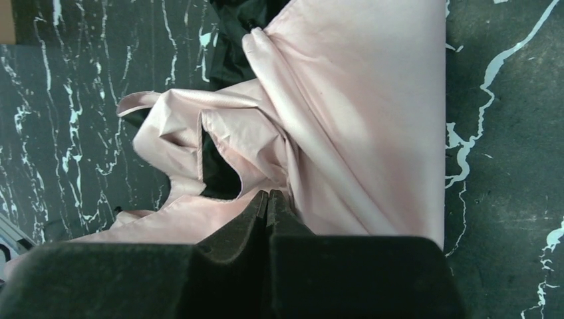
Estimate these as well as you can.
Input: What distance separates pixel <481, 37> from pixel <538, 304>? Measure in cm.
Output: 11.7 centimeters
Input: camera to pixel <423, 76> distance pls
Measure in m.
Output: 0.107 meters
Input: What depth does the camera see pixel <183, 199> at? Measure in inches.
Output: 5.7 inches
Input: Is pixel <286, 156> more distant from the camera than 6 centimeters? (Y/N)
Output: Y
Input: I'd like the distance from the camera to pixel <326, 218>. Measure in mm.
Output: 122 millimeters
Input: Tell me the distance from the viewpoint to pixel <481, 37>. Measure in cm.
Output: 11.1 centimeters
